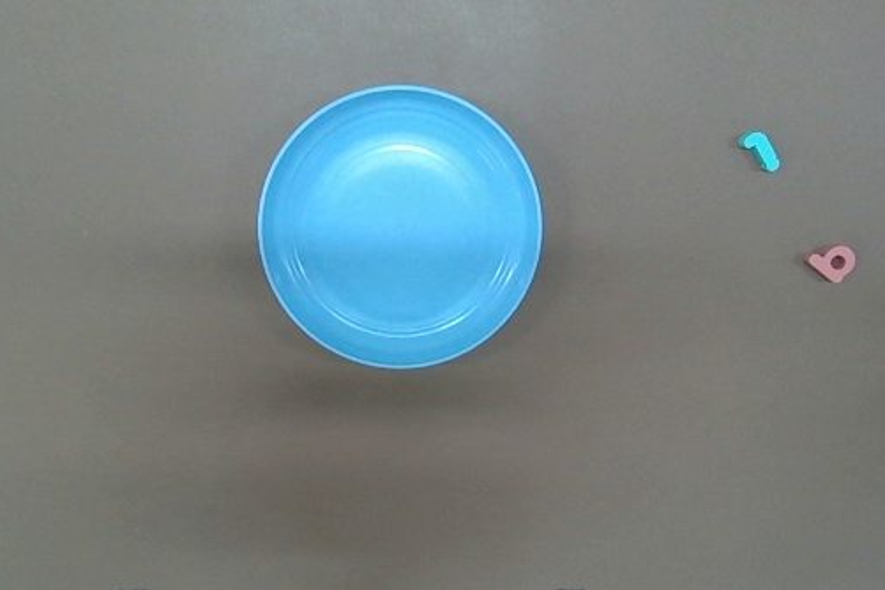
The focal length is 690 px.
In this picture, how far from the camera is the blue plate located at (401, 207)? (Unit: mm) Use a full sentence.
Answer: The distance between the lens and the blue plate located at (401, 207) is 491 mm.
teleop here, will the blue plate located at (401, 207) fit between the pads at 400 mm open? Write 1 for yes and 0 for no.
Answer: 1
